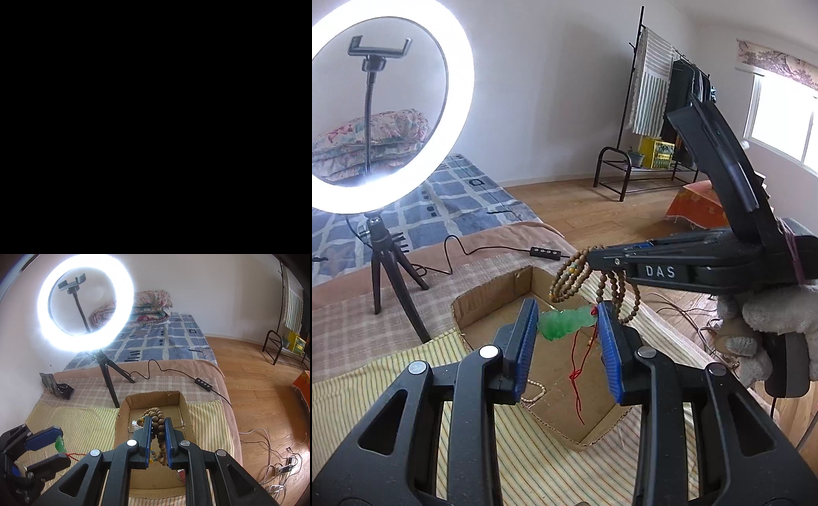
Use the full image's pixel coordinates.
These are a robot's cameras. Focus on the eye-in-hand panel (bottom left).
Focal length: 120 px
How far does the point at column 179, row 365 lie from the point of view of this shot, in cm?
~50.4 centimetres.
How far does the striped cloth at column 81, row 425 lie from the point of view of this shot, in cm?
~35.2 centimetres.
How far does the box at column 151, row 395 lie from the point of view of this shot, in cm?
~33.9 centimetres.
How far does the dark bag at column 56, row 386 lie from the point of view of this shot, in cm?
~38.3 centimetres.
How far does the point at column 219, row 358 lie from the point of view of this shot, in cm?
~105.6 centimetres.
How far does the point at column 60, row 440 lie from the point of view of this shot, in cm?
~8.7 centimetres.
